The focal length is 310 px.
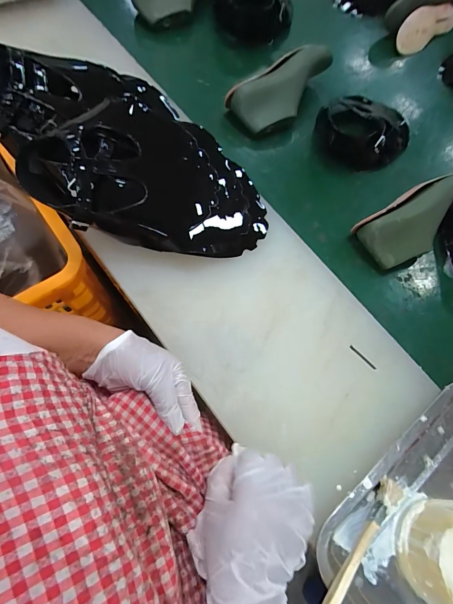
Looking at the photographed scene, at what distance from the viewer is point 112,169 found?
372mm

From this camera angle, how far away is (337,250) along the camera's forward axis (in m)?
0.53

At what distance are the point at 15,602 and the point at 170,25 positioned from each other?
0.91 meters

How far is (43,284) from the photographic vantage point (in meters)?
0.44

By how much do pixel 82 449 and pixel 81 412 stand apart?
33mm

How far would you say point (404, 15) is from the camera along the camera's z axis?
74.9 cm

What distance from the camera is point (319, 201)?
0.56 metres

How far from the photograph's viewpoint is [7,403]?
0.19 metres

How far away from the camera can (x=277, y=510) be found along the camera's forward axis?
0.792 ft

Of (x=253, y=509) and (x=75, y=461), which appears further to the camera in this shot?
(x=253, y=509)

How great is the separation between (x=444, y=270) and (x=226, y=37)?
26.73 inches

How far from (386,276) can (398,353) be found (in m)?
0.15

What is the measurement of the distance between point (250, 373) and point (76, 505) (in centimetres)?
23.1

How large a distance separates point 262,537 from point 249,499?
0.03 m

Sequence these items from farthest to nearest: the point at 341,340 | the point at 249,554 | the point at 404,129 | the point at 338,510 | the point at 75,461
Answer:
the point at 404,129 > the point at 341,340 > the point at 338,510 > the point at 249,554 > the point at 75,461

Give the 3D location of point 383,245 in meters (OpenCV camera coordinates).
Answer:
(0.250, -0.088, 0.494)

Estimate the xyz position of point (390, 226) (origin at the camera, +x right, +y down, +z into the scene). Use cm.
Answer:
(26.1, -11.8, 49.4)

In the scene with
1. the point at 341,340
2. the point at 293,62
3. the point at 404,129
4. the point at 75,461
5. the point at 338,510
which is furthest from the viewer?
the point at 404,129

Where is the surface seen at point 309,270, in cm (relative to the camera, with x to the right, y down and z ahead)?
(11.9, -4.4, 44.5)

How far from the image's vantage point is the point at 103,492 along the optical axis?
0.19 meters

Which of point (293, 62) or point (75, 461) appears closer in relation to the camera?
point (75, 461)

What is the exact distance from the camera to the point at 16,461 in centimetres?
17.3

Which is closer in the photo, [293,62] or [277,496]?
[277,496]
